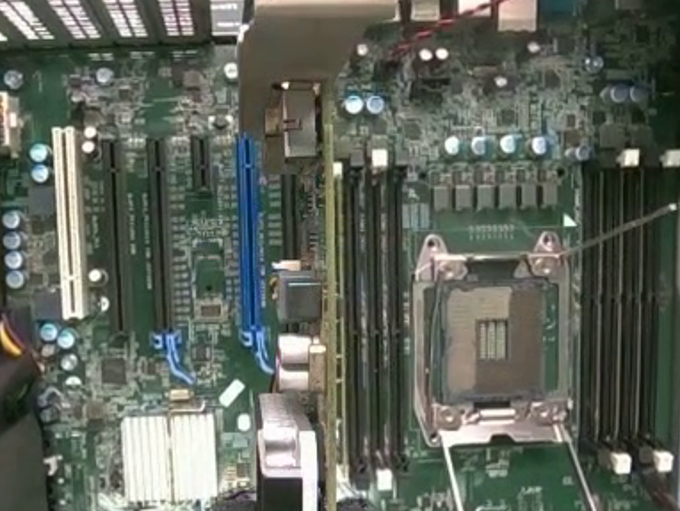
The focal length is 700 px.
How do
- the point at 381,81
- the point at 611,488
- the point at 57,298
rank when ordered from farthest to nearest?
the point at 611,488, the point at 381,81, the point at 57,298

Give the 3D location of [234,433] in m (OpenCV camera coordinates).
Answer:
(-0.051, 0.086, 0.329)

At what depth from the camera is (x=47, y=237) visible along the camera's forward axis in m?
0.31

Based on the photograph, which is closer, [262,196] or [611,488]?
[262,196]

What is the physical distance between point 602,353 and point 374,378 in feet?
0.37

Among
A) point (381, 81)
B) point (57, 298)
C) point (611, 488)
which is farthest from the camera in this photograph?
point (611, 488)

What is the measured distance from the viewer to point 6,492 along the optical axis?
0.24 meters

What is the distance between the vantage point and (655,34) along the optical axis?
1.180ft

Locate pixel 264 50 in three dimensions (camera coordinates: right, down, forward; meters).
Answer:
(-0.013, -0.035, 0.124)

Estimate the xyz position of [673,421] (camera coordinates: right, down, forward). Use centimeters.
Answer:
(16.3, 8.2, 36.0)

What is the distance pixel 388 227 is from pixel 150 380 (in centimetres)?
13.4

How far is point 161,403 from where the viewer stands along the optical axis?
32.3cm

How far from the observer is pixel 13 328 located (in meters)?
0.28

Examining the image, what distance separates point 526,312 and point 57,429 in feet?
0.76

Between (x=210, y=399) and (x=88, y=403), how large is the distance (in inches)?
2.31

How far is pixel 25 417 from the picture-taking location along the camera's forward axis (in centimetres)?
28.0

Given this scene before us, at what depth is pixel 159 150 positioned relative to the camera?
1.043 feet

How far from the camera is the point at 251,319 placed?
325mm

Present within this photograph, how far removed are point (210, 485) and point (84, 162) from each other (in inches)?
6.41

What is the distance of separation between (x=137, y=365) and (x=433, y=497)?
0.16 m

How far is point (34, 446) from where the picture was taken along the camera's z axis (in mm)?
282

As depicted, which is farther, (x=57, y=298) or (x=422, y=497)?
(x=422, y=497)
